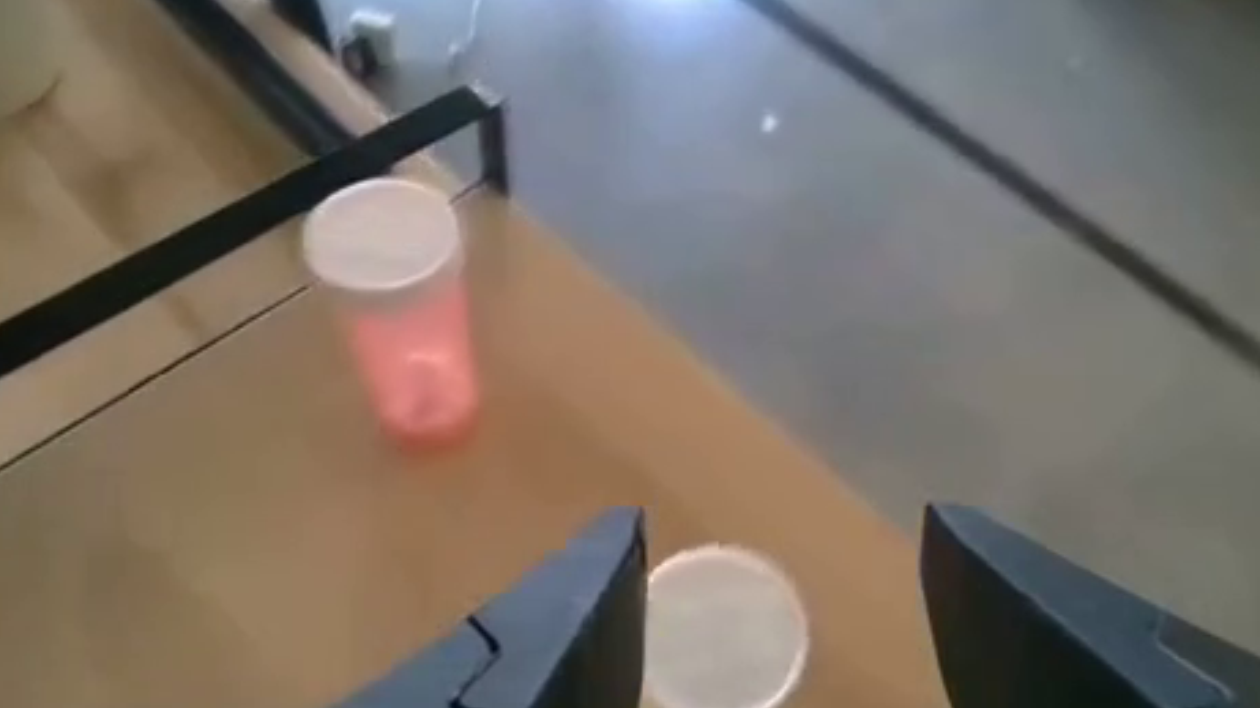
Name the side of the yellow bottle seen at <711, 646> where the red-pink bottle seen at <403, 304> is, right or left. Left
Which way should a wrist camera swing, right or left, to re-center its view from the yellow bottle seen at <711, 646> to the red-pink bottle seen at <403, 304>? Left
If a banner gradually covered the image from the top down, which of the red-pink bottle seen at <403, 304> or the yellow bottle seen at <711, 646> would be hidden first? The red-pink bottle
